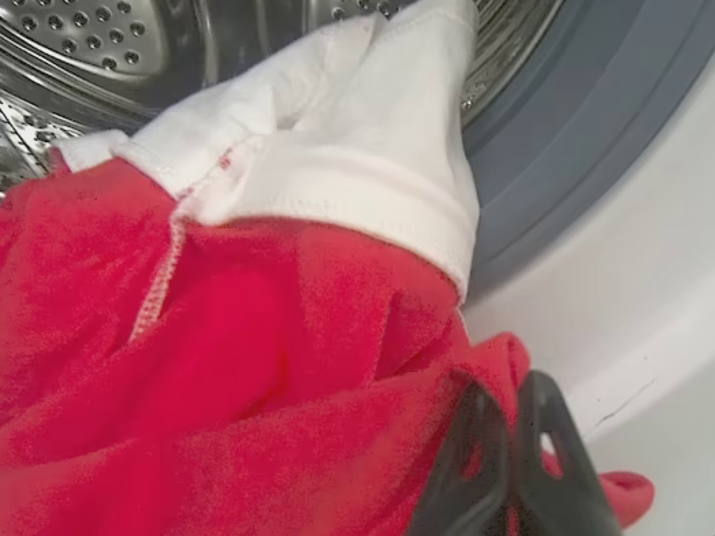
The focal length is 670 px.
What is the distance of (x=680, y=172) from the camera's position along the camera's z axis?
20.6 centimetres

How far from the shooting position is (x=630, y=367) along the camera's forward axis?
245mm

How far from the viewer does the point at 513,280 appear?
237mm

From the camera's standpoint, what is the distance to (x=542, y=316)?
241mm
